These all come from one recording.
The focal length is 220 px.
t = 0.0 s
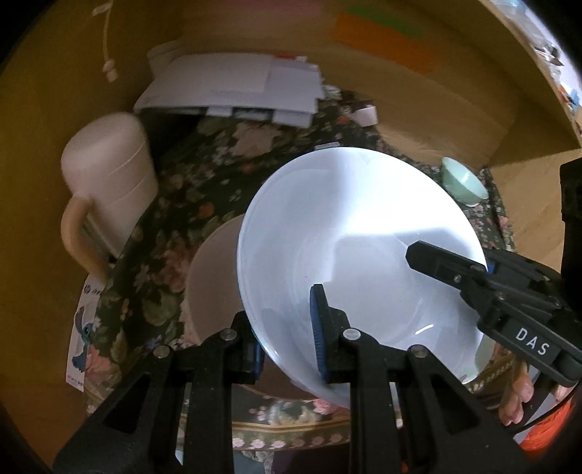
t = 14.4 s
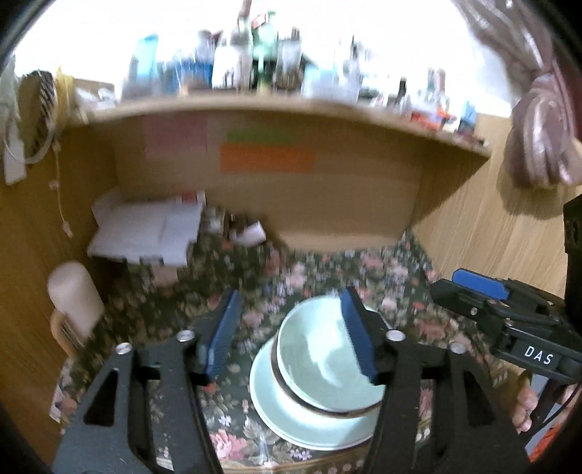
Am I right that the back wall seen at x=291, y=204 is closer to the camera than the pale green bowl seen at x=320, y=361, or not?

no

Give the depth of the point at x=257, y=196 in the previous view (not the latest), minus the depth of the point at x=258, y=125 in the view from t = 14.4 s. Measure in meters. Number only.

-0.313

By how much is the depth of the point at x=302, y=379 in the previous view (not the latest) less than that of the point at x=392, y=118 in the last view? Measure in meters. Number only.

0.178

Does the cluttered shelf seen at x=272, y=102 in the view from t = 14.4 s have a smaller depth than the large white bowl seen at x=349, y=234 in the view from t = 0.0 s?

no

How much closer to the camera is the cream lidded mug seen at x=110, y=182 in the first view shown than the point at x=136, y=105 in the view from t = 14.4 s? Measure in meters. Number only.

0.064

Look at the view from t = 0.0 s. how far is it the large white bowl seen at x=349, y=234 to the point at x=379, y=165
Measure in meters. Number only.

0.050

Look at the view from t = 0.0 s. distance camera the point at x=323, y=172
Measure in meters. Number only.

0.132

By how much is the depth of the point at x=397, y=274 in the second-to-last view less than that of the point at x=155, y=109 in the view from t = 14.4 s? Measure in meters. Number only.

0.061

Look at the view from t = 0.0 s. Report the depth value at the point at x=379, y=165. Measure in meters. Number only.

0.134

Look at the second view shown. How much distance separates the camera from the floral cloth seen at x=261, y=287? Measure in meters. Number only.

0.432

